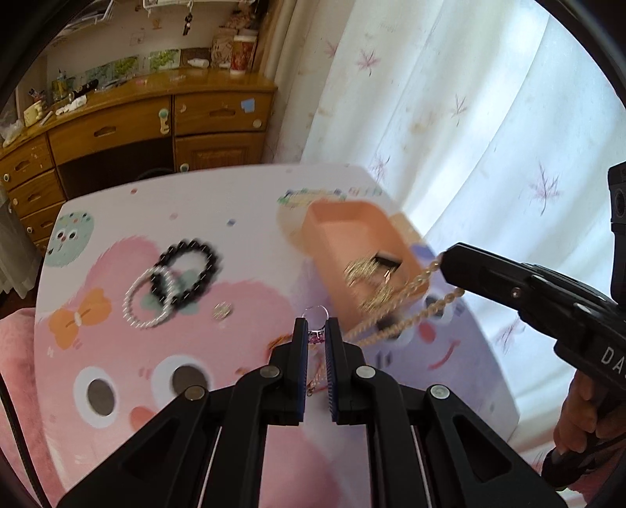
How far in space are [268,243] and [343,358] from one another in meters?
0.257

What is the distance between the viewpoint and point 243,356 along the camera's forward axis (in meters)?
0.230

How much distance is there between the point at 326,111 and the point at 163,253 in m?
0.448

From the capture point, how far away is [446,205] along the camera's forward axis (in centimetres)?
37.1

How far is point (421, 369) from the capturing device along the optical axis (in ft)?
0.887

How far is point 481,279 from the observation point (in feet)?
0.285

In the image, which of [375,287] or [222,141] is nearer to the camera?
[375,287]

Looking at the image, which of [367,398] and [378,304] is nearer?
[367,398]

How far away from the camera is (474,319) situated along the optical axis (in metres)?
0.349

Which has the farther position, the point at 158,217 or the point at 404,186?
the point at 404,186

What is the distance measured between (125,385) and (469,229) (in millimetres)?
512

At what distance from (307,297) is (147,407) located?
0.226 m

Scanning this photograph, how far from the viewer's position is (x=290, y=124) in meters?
0.630

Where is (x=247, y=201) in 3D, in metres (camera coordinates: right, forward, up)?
(-0.103, 0.364, 0.102)

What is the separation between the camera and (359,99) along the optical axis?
44.1 cm

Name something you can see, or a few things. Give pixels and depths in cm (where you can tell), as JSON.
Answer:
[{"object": "ring", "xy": [316, 315]}, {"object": "counter", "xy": [250, 203], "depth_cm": 36.3}, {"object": "pearl strand", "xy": [407, 317]}]

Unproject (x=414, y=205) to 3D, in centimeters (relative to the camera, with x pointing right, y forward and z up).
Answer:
(20.5, 44.1, 11.9)

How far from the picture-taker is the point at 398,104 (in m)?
0.386
